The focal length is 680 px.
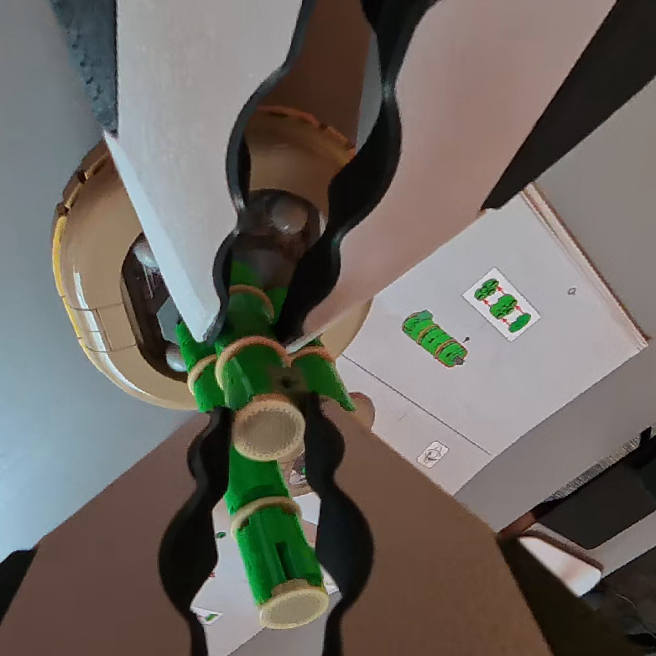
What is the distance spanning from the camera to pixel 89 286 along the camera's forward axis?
191 millimetres

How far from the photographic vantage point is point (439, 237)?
135 mm

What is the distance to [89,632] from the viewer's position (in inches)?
2.88

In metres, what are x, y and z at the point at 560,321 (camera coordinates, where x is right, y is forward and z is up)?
(0.111, 0.345, 0.000)

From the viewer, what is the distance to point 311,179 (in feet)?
0.653

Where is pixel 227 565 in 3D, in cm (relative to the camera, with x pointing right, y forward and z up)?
(-6.0, 38.2, -14.3)

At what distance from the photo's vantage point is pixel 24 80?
0.676 feet

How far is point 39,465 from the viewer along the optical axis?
0.292 metres

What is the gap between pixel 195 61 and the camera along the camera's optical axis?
0.352 feet

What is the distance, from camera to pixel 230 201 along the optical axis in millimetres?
126

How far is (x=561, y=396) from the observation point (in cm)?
38.4
